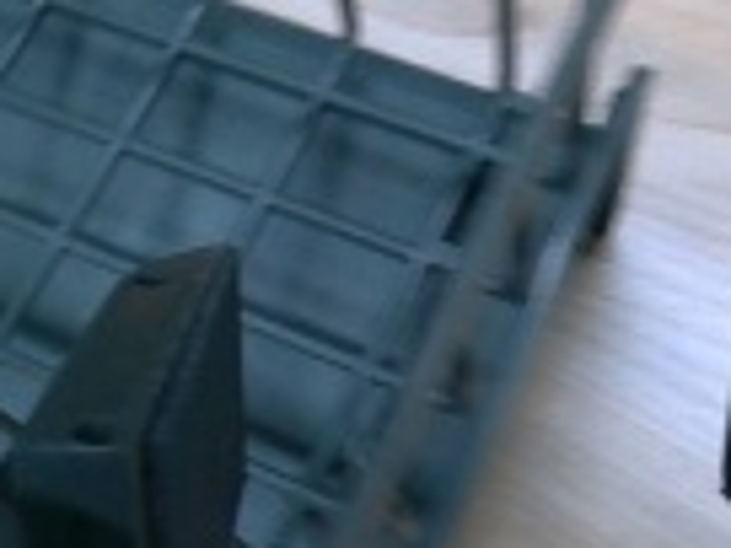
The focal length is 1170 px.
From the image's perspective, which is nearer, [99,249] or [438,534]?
[438,534]

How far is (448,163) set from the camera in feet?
0.687

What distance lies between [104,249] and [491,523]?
85 millimetres

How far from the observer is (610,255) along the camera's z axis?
0.721ft

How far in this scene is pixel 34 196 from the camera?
0.720ft

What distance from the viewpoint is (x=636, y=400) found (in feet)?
0.682

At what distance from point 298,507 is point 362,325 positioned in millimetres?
33

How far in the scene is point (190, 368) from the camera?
3.45 inches

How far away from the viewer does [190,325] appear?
9.2cm

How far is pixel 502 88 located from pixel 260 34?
0.048 metres

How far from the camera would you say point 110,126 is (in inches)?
8.71

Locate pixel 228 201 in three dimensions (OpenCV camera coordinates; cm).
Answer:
(-2.5, -1.3, 21.4)

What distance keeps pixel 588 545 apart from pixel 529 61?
0.322 feet

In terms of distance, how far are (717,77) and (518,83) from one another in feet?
0.129

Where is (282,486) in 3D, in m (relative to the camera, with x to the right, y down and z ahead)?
(-0.014, 0.036, 0.196)

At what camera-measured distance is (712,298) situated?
21.4 centimetres

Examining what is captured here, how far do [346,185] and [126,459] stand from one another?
141 mm

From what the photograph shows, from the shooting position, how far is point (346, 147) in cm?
21.4

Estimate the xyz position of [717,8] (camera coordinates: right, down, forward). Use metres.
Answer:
(0.072, -0.054, 0.238)
